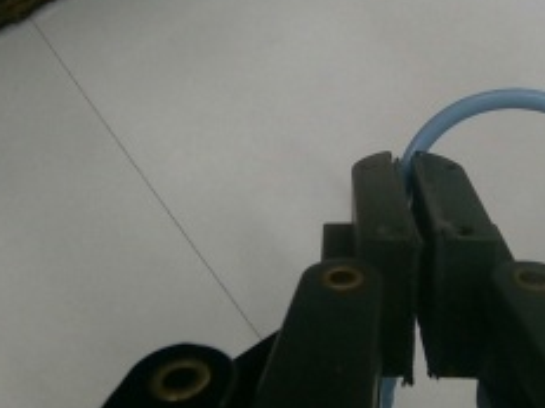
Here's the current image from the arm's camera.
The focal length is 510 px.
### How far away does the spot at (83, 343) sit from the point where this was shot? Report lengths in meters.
0.191 m.

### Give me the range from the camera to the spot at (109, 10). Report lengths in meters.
Around 0.238 m.

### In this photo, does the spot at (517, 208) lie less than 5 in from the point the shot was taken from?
No

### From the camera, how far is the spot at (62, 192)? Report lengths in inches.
8.3 in, roughly.

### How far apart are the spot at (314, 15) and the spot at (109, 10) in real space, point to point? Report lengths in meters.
Around 0.092 m, point to point.

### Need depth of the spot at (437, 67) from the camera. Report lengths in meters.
Approximately 0.205 m.

